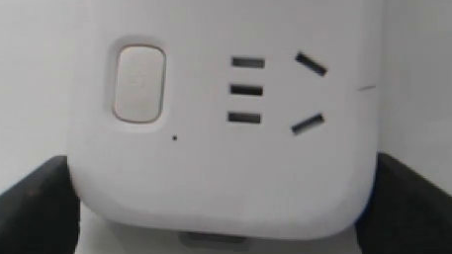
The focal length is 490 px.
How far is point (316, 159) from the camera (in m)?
0.11
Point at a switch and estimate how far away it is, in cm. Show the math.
Position in the image: (141, 62)
Edges: (136, 121), (142, 45)
Span in the image = √((142 - 136)² + (121 - 45)²) = 76 px
Real span ≈ 1.8 cm
Distance = focal length · real span / span in the image = 490 · 1.8 / 76 = 11.6 cm
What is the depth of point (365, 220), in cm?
11.4
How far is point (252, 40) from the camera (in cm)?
11.1
